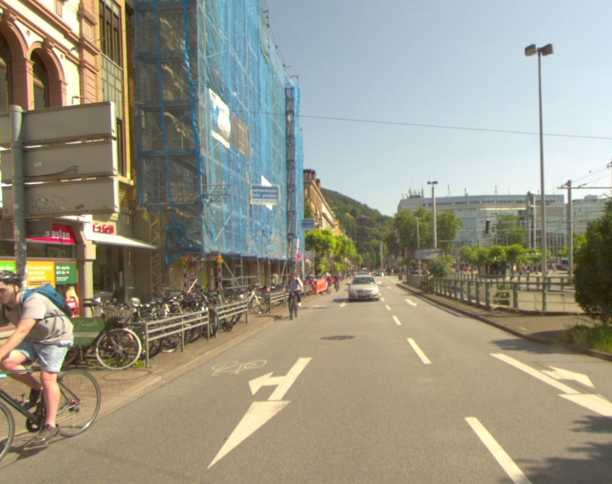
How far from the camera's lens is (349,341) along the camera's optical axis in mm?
10976

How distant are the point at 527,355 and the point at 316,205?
231ft

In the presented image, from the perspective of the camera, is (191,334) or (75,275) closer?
(191,334)

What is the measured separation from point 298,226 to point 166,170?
62.3ft

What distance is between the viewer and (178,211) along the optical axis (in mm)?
19438

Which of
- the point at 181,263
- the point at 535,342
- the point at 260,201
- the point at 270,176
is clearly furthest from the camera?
the point at 270,176

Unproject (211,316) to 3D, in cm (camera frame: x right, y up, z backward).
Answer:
(-230, -188, -1160)

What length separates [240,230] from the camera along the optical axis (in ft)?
78.8

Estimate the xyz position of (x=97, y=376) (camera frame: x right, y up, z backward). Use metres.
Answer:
(-3.49, -2.32, -8.03)

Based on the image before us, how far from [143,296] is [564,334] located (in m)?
16.5

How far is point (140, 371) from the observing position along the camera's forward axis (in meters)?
8.11

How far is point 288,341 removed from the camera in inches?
463

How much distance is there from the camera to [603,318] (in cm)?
977

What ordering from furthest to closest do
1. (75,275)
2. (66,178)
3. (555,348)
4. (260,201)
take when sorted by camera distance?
(260,201) → (75,275) → (555,348) → (66,178)

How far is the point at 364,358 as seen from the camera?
868 centimetres

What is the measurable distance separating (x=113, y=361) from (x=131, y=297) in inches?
485

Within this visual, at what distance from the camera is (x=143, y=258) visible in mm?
20368

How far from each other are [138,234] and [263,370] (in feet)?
45.7

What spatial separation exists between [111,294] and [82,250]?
4651 millimetres

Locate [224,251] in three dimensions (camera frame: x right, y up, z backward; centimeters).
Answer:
(-360, -50, -2147)

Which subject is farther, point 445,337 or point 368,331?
point 368,331

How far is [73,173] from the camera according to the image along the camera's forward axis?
769cm
